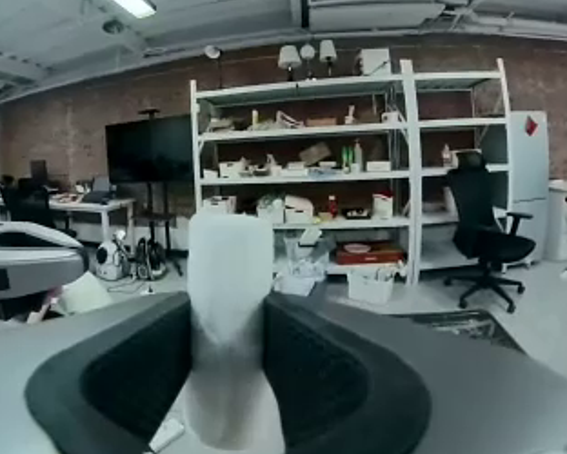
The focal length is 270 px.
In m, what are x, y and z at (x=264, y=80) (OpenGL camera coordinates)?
(-0.171, 1.588, -2.707)

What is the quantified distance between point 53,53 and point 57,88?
2.129 feet

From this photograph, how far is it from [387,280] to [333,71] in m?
2.124

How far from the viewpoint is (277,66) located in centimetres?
265.7

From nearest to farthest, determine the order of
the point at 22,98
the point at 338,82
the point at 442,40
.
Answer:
the point at 338,82, the point at 442,40, the point at 22,98

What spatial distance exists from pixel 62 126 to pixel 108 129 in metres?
1.360

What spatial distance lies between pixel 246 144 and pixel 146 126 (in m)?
1.112

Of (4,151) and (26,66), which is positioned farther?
(4,151)

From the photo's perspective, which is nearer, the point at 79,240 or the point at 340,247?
the point at 340,247

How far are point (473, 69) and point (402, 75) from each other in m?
1.293

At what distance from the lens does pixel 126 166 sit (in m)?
2.618

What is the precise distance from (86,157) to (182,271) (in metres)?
2.149

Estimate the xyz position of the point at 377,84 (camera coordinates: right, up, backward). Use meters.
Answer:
(0.903, 1.250, -2.263)

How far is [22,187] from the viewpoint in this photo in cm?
223.5

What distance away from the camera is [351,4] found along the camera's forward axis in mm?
1949

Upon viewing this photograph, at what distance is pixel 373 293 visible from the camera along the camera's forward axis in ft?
7.425

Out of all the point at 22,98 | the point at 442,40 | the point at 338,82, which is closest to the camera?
the point at 338,82

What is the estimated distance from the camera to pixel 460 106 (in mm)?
2606

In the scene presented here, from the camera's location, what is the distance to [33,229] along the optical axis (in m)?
0.190

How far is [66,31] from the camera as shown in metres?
1.935

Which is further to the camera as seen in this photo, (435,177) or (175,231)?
(175,231)

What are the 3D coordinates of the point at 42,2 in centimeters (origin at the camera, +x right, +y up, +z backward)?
(-216.4, 194.9, -132.4)

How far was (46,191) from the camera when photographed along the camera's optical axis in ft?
8.136
